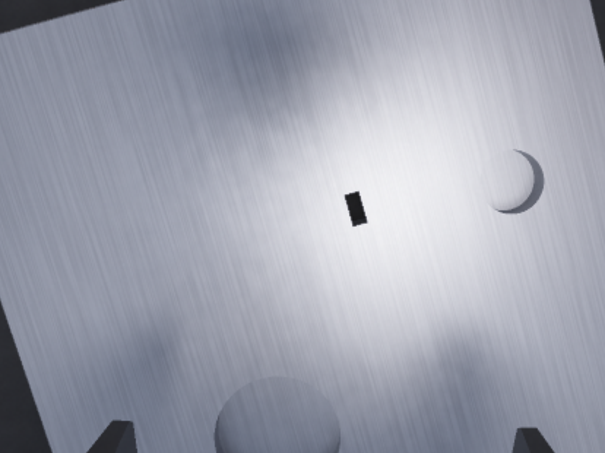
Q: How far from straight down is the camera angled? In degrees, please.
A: Approximately 9 deg.
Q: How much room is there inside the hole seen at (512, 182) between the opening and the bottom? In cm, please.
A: Approximately 0.9 centimetres.
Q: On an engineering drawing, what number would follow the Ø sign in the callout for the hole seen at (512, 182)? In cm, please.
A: Approximately 1.8 centimetres.
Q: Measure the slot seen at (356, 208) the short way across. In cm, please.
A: Approximately 0.4 centimetres.
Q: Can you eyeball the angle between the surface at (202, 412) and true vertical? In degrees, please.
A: Approximately 90 deg.
